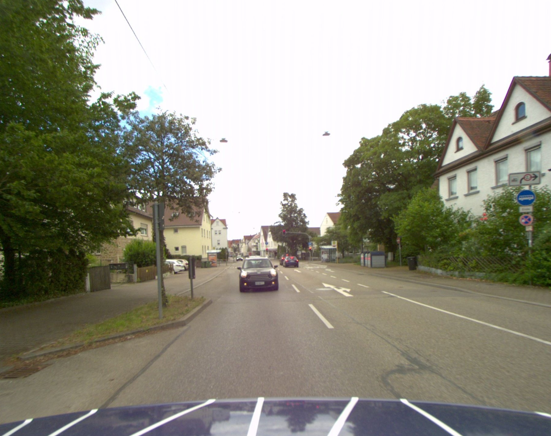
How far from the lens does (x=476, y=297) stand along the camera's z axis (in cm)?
1034

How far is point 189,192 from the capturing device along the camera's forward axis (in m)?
8.64

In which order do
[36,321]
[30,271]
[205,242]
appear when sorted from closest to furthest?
1. [36,321]
2. [30,271]
3. [205,242]

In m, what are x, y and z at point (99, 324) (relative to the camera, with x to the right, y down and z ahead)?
(-4.60, 2.75, 6.67)

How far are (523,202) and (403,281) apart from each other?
22.5ft

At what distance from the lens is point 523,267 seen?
11.1m

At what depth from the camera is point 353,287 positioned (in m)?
13.9

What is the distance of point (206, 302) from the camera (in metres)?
9.28

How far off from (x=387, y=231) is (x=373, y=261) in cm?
582

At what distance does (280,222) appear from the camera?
73916mm

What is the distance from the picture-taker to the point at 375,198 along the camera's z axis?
3348 centimetres

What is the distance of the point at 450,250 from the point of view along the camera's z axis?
16.0 m

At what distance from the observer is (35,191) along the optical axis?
5.78m

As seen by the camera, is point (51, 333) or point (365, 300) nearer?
point (51, 333)

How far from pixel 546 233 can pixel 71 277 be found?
18324 mm

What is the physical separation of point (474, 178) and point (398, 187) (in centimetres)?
1115

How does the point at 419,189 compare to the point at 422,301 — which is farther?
the point at 419,189

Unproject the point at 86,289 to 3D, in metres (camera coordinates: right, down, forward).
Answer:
(-8.36, 3.12, 11.51)

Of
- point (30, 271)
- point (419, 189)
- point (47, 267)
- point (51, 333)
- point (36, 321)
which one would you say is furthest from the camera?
point (419, 189)

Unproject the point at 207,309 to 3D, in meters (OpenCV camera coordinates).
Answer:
(-2.23, 2.94, 8.57)

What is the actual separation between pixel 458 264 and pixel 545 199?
14.9 feet

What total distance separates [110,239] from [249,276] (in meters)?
5.62

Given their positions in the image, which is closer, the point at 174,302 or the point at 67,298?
the point at 174,302
